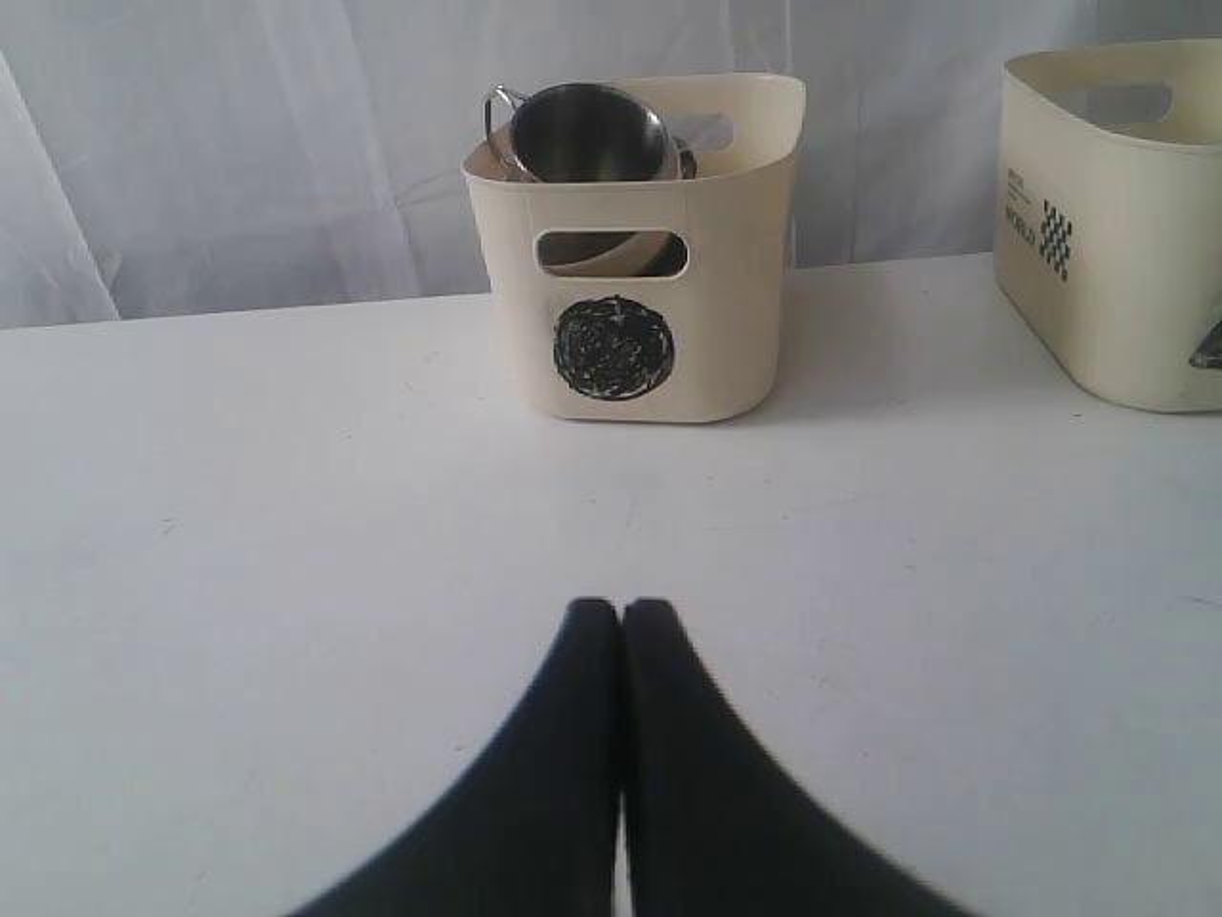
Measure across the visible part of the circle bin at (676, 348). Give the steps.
Actual span ≈ 15.5 cm
Opposite edges: (484, 248), (783, 248)
Span in the image = 783 − 484 = 299 px
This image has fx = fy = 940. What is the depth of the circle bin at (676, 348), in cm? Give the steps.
Distance = focal length × actual span ÷ span in the image = 940 × 15.5 ÷ 299 = 48.7 cm
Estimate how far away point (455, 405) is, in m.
0.573
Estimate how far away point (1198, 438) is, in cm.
47.3
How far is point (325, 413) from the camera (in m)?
0.581
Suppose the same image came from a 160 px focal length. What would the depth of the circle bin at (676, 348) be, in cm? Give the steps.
Distance = focal length × actual span ÷ span in the image = 160 × 15.5 ÷ 299 = 8.3 cm
